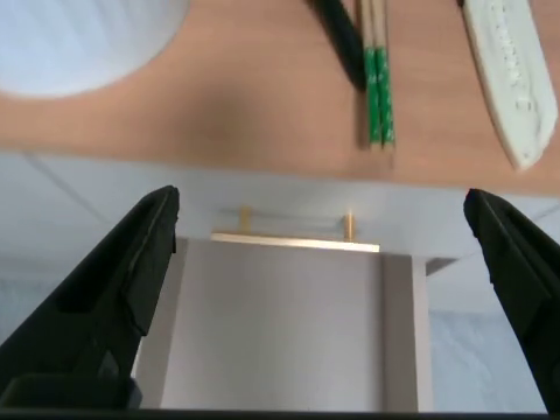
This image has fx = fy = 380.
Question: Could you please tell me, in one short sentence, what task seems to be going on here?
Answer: The gripper seems to be opening or closing a drawer beneath a countertop.

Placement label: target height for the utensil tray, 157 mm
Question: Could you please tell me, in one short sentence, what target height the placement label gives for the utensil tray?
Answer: The label gives a target height of 157 mm.

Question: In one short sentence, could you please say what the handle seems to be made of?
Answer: The handle seems to be made of gold-coloured metal.

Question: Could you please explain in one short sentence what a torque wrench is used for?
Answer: A torque wrench is used to tighten a bolt or nut to a specific torque.

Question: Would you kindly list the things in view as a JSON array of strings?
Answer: ["wooden-looking countertop", "open drawer", "gold-coloured handle", "pair of thin sticks with green ends", "dark green or black slim object", "long off-white object", "white rounded object", "black gripper fingers"]

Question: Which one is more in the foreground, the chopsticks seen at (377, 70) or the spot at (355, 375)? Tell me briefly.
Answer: Closer: the chopsticks seen at (377, 70)

